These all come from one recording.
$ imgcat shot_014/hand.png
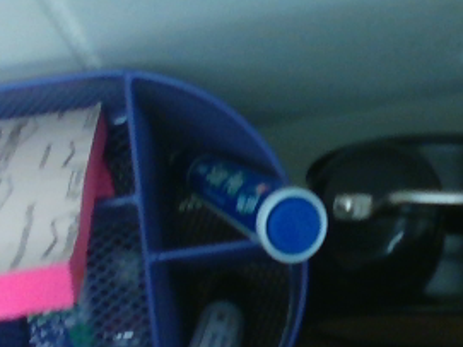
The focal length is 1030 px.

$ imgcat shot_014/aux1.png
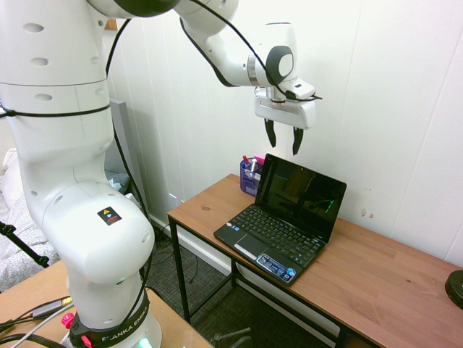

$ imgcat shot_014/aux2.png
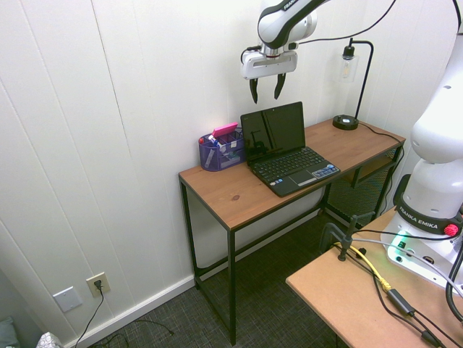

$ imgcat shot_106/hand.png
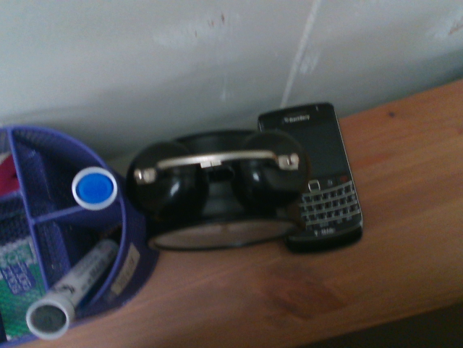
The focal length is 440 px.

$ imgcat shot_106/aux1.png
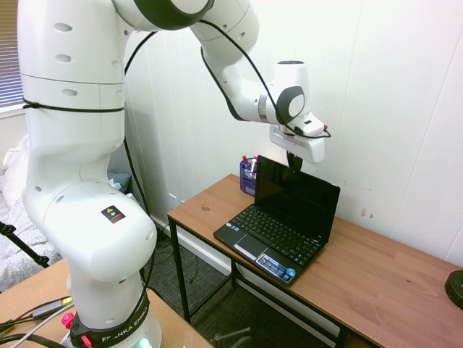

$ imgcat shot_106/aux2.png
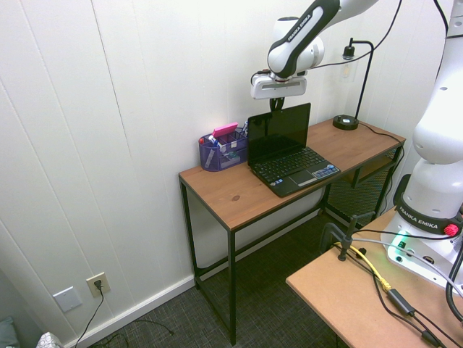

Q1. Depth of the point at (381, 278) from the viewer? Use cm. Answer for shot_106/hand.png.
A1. 29.5

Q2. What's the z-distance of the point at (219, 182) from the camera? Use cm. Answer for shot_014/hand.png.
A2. 30.2

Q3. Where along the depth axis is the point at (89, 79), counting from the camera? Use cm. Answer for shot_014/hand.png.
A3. 30.8

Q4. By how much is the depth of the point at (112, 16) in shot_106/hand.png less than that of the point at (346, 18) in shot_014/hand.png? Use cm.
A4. 14.3

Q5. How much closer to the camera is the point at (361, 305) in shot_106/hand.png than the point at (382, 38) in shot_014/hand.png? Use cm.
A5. 4.4

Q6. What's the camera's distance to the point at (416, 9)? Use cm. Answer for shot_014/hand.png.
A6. 31.7

